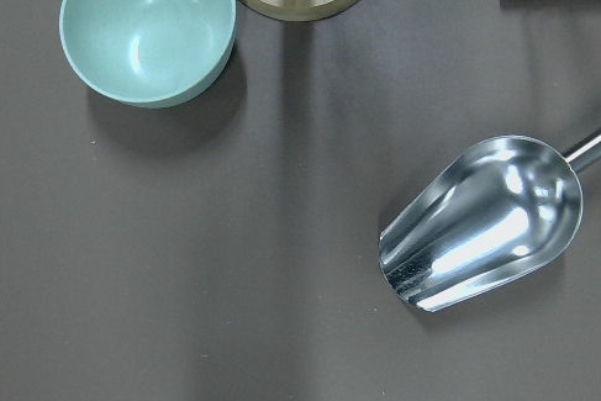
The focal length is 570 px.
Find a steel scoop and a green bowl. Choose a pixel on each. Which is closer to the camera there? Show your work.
Steel scoop: pixel (485, 223), depth ≈ 41.2 cm
Green bowl: pixel (146, 31), depth ≈ 47.2 cm
Depths: 41.2 < 47.2
Answer: steel scoop
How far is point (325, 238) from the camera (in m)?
0.449
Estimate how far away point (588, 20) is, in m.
0.450
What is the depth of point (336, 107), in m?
0.461
